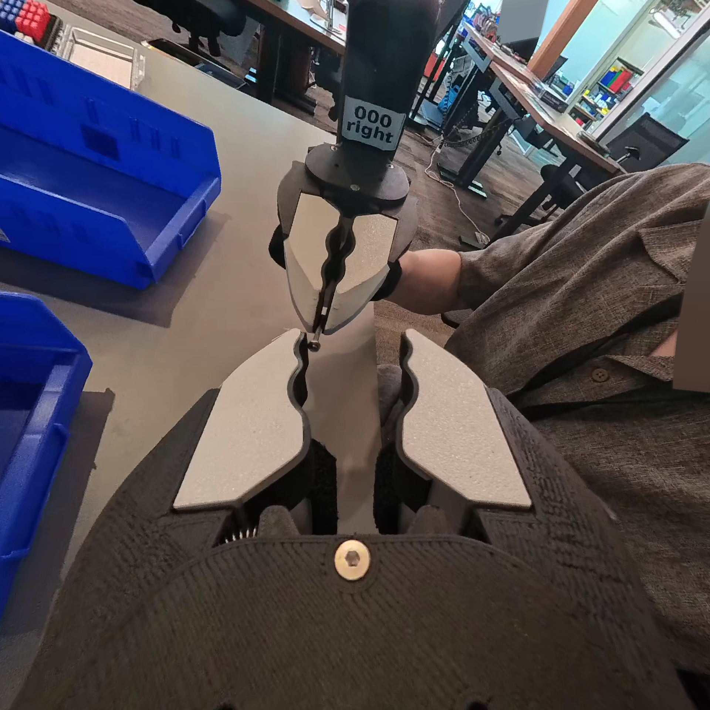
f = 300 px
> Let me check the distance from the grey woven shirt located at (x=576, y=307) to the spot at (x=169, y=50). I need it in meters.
1.999
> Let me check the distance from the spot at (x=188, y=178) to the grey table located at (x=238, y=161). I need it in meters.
0.158
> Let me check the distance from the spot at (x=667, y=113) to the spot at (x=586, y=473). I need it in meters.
5.035
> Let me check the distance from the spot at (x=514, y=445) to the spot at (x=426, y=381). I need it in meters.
0.031
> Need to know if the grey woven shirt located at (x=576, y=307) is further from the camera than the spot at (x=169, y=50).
nope
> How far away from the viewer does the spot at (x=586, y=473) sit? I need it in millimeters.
235
